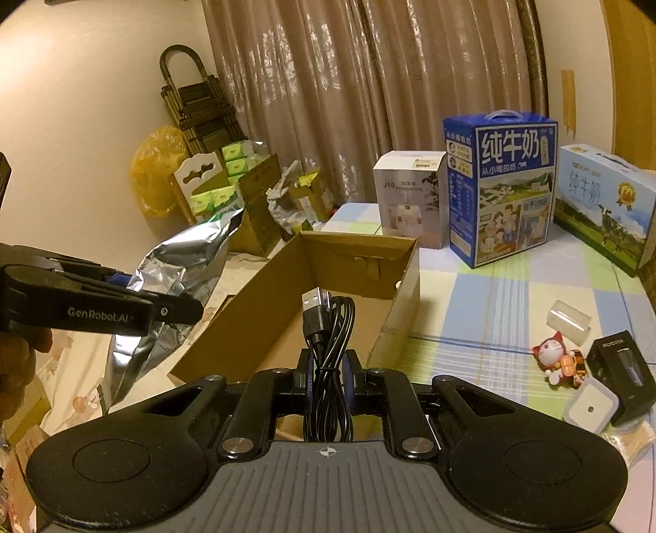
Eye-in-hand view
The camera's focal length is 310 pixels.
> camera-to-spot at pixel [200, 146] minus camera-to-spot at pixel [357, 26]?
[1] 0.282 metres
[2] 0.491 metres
2
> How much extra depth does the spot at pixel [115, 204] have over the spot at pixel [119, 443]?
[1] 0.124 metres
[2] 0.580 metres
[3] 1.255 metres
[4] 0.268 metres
3
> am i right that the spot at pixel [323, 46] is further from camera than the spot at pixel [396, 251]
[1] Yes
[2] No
1
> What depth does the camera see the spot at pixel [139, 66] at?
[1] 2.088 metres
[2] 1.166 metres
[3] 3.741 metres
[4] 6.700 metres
2
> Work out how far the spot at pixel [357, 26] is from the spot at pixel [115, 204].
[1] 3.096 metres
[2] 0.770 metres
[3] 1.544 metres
3
